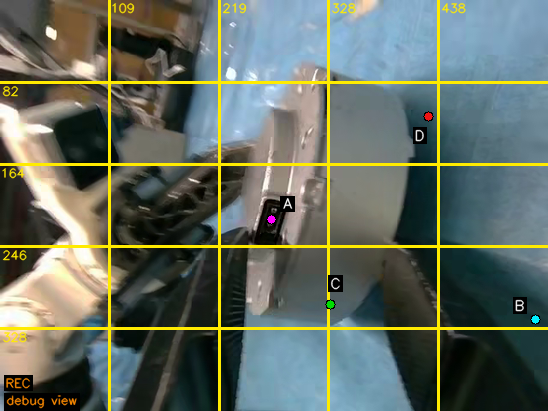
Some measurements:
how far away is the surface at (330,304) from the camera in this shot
100 millimeters
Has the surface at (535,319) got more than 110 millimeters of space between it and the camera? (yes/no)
no
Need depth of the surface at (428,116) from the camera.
105 millimeters
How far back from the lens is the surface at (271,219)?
101 millimeters
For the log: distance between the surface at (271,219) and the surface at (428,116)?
59 millimeters
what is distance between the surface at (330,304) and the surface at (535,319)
48 millimeters
